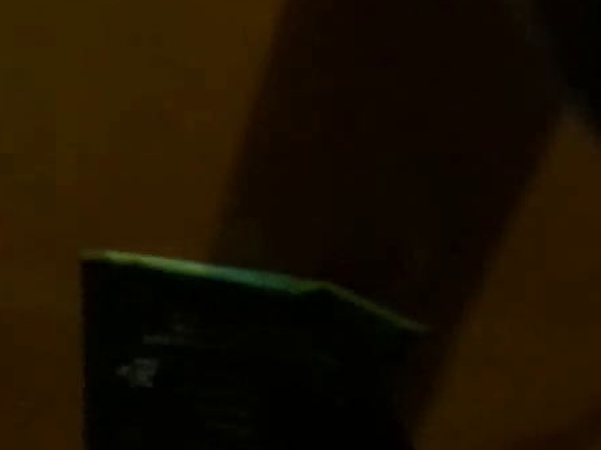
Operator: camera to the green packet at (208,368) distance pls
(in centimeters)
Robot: 16.4 centimeters
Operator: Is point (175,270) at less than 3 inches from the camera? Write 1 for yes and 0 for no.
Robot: 0
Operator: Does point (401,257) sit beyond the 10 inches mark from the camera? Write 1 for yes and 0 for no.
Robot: 0
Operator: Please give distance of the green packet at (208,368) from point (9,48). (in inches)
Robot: 2.4 inches
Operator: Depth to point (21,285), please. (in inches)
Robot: 6.4 inches
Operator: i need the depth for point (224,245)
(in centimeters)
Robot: 16.1 centimeters
